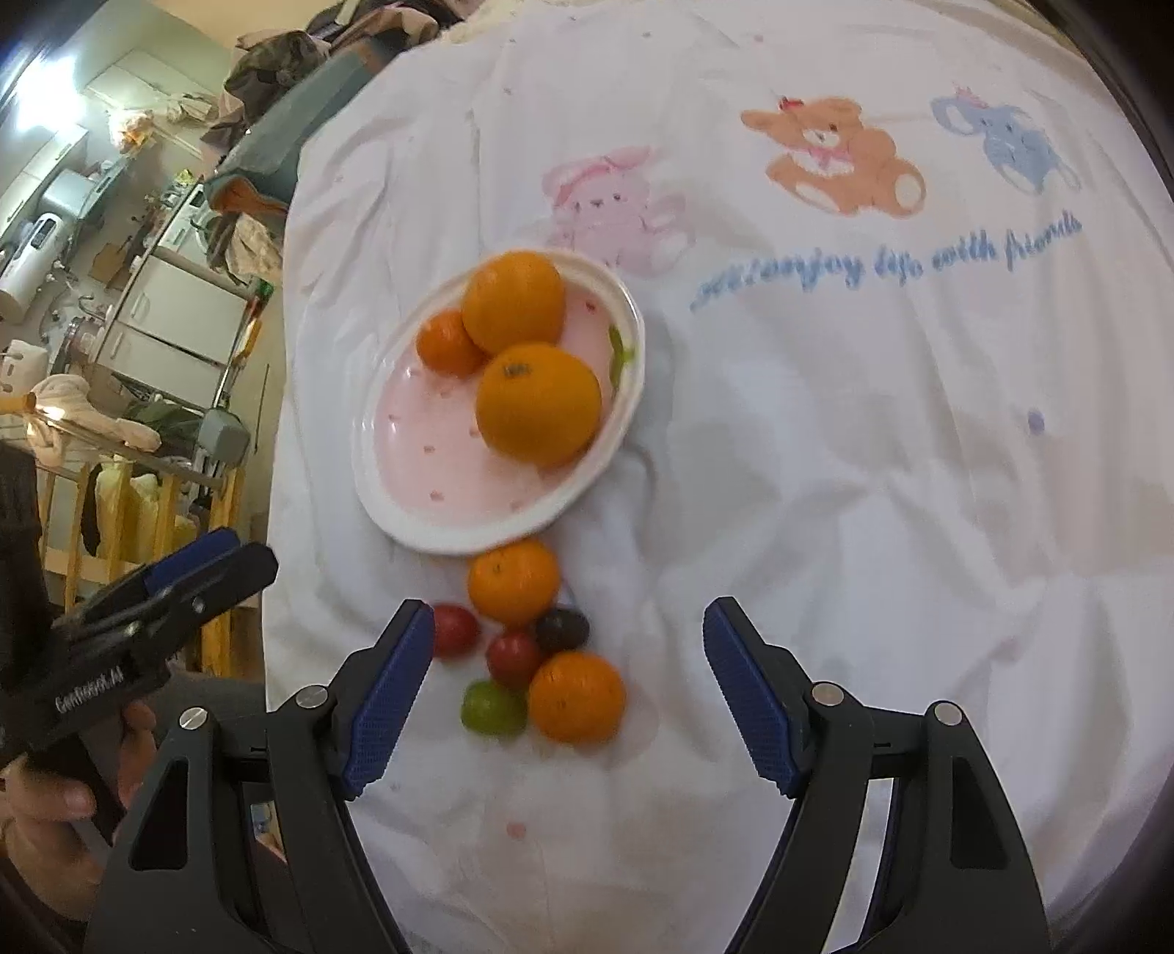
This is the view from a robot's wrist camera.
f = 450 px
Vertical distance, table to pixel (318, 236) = 3.1 centimeters
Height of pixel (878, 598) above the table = 0.0 centimeters
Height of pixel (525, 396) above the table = 3.3 centimeters
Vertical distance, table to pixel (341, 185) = 4.1 centimeters
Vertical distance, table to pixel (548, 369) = 2.9 centimeters
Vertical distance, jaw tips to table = 6.7 centimeters
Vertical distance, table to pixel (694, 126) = 0.0 centimeters
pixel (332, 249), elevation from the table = 1.7 centimeters
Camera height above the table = 19.0 centimeters
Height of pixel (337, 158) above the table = 6.2 centimeters
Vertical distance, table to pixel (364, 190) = 2.1 centimeters
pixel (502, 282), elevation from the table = 3.1 centimeters
